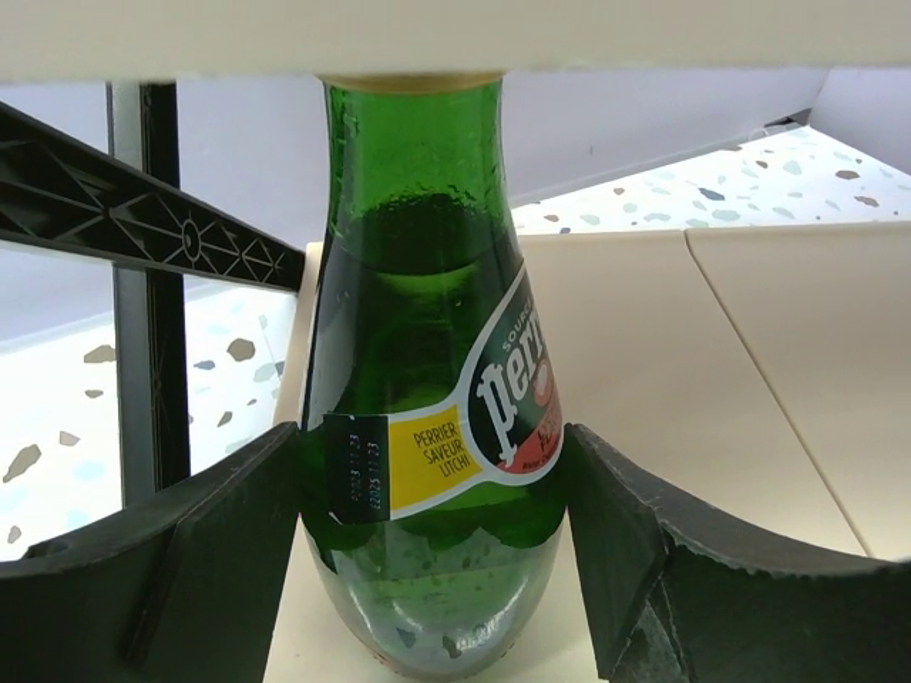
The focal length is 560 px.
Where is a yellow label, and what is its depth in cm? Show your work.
Pixel: (432, 461)
Edges: (390, 467), (465, 442)
Apparent size = √((465 - 390)² + (467 - 442)²) = 79 px
True size ≈ 1.4 cm
Depth = focal length × true size / apparent size = 560 × 1.4 / 79 = 9.9 cm
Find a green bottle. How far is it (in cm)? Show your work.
Pixel: (432, 512)
Edges: (308, 377), (551, 377)
Apparent size = 551 - 308 = 243 px
True size ≈ 4.7 cm
Depth = focal length × true size / apparent size = 560 × 4.7 / 243 = 10.8 cm
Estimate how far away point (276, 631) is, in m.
0.183
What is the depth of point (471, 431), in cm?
9.7
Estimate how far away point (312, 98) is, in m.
0.335
